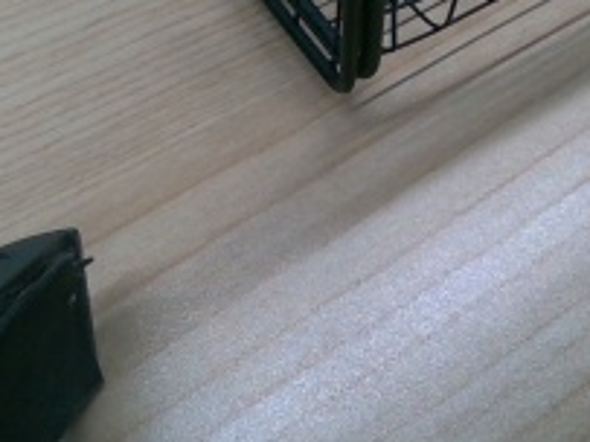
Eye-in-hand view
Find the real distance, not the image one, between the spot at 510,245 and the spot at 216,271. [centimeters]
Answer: 4.9 centimetres.
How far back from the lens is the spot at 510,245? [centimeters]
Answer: 10.5 centimetres.
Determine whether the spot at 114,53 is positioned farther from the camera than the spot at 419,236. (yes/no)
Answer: Yes.
